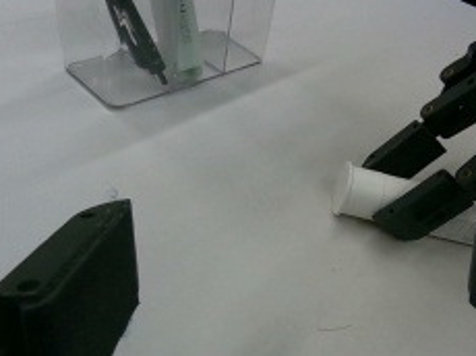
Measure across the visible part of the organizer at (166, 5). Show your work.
Actual size ≈ 13.3 cm
Opposite edges: (58, 25), (270, 25)
Size in pixels = 270 - 58 = 212 px
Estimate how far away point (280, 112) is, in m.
0.288
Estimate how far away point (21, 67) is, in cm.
27.4
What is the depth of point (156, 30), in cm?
24.4
